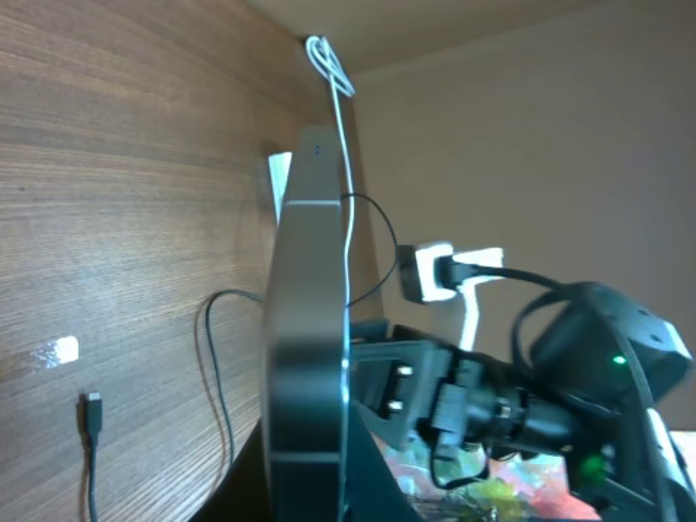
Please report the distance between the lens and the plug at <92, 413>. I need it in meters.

0.337 meters

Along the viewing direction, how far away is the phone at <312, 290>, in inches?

2.5 inches

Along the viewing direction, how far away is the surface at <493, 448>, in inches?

12.2 inches

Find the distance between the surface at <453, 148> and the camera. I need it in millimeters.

957 millimeters

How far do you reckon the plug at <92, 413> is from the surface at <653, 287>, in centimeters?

90.2 centimeters

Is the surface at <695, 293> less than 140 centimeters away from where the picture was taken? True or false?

True

